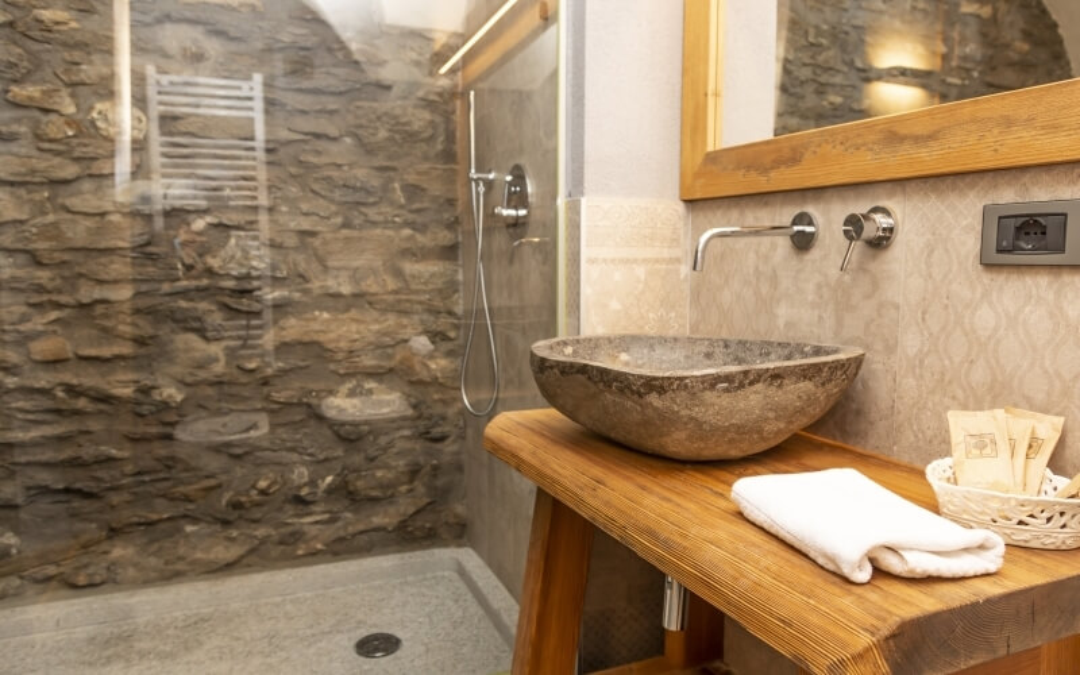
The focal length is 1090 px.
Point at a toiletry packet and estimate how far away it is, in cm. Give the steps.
Position in the image: (1038, 446)
Edge pixels: (1034, 493), (1040, 413)
Size in pixels = sqrt((1040 - 1034)**2 + (493 - 413)**2) = 80 px
Physical size ~ 9.4 cm
Distance from the camera = focal length * physical size / size in pixels = 1090 * 9.4 / 80 = 128.1 cm
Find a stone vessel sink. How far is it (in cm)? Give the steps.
Position in the image: (691, 389)
Edge pixels: (537, 384), (843, 392)
Size in pixels = sqrt((843 - 537)**2 + (392 - 384)**2) = 306 px
Physical size ~ 40.2 cm
Distance from the camera = focal length * physical size / size in pixels = 1090 * 40.2 / 306 = 143.2 cm
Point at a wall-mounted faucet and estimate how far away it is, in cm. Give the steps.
Position in the image: (794, 231)
Edge pixels: (694, 249), (817, 226)
Size in pixels = sqrt((817 - 694)**2 + (249 - 226)**2) = 125 px
Physical size ~ 19.5 cm
Distance from the camera = focal length * physical size / size in pixels = 1090 * 19.5 / 125 = 170.0 cm
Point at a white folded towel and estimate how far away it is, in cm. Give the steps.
Position in the image: (864, 525)
Edge pixels: (732, 490), (999, 563)
Size in pixels = sqrt((999 - 732)**2 + (563 - 490)**2) = 277 px
Physical size ~ 28.8 cm
Distance from the camera = focal length * physical size / size in pixels = 1090 * 28.8 / 277 = 113.3 cm
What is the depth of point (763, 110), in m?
1.838
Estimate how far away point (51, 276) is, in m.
2.383
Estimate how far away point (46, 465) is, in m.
2.433
